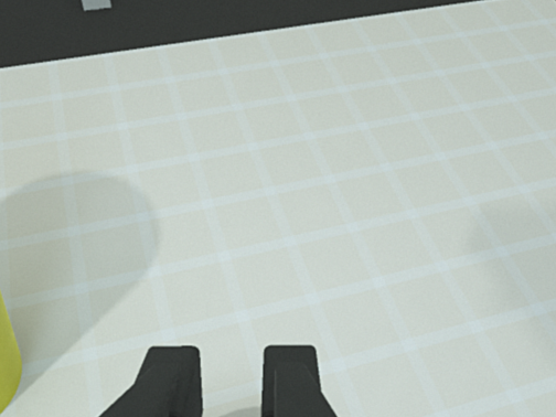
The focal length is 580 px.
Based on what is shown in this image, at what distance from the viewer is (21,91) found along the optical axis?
0.43m

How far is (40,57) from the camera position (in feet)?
5.47

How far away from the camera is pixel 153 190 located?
0.38 metres

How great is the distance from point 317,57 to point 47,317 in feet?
0.94

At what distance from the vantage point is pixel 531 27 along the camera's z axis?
20.36 inches

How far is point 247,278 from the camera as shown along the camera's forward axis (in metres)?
0.34

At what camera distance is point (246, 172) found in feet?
1.29

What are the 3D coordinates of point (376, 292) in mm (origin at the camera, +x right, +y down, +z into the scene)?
(58, 49, 340)

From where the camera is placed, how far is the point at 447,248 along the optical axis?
1.190 ft

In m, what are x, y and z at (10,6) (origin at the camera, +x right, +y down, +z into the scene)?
(-0.827, -0.625, 1.813)

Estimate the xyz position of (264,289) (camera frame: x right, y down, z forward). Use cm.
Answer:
(-0.8, 4.7, 33.7)

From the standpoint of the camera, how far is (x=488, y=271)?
13.93 inches

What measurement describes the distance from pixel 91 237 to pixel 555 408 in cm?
27.7

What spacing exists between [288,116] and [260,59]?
0.07 metres

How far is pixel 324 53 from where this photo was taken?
1.567 feet
